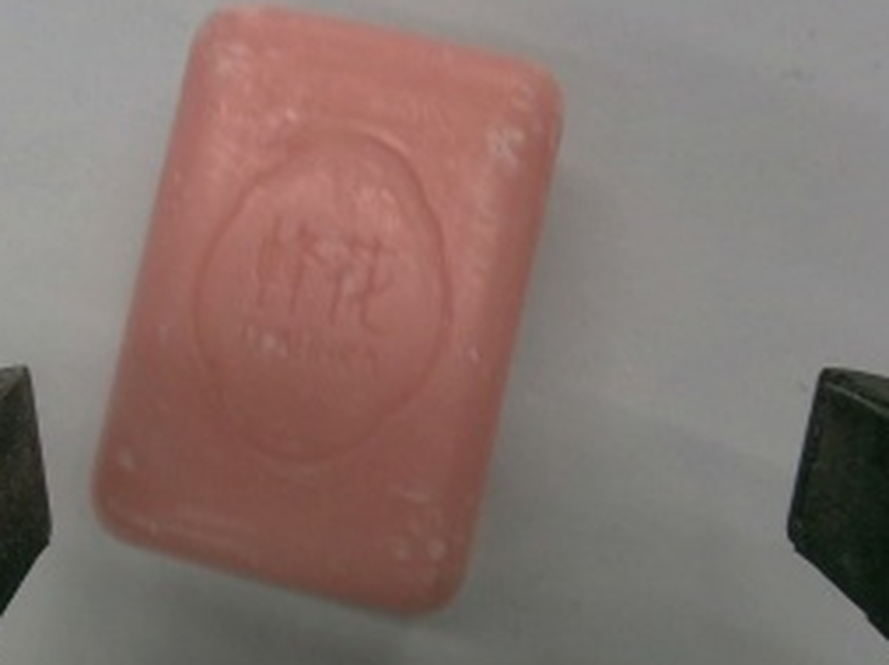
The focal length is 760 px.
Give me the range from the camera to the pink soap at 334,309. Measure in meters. 0.097 m
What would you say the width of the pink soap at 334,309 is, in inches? 1.9 in
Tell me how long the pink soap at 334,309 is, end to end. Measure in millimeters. 72 mm
